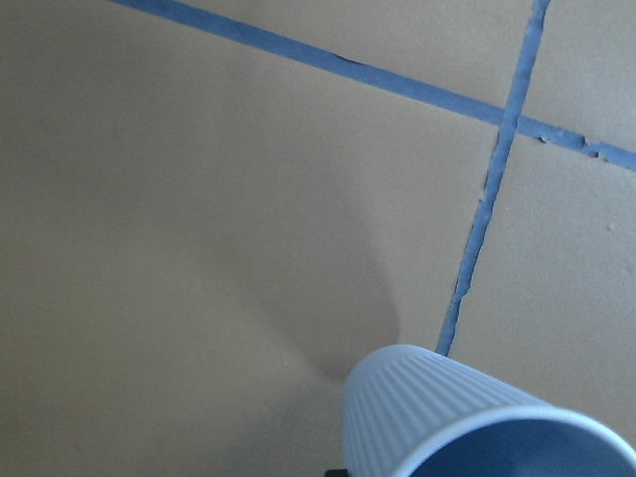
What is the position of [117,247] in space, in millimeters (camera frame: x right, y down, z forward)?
(-101, 4, 244)

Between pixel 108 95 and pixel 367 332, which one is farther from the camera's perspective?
pixel 367 332

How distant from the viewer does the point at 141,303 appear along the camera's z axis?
0.813ft

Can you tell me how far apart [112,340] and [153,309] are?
0.03 m

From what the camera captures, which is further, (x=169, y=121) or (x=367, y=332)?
(x=367, y=332)

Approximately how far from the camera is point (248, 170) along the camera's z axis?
0.823ft

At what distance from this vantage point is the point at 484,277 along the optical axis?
0.903 ft

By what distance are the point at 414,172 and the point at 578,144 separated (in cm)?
9.9

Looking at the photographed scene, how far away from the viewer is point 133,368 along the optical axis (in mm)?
250

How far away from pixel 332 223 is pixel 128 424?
5.88 inches

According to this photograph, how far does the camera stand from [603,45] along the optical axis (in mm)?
275

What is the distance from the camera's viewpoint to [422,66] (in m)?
0.26

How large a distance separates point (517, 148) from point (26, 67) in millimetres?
257

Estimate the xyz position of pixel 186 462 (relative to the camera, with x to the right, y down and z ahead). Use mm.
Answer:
(-70, 119, 257)

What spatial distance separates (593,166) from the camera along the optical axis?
11.02 inches

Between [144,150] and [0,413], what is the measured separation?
0.493 feet

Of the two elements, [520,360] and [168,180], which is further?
[520,360]

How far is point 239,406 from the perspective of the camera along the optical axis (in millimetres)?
259

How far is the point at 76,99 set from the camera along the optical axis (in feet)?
0.78

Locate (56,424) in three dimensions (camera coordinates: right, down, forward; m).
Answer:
(-0.133, 0.095, 0.246)

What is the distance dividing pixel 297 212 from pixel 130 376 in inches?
4.75
